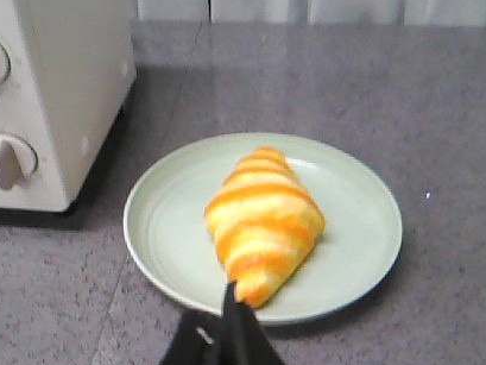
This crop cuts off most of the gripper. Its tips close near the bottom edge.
- fingertip-to-bread distance: 272 mm.
- gap fingertips the plate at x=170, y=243: 315 mm.
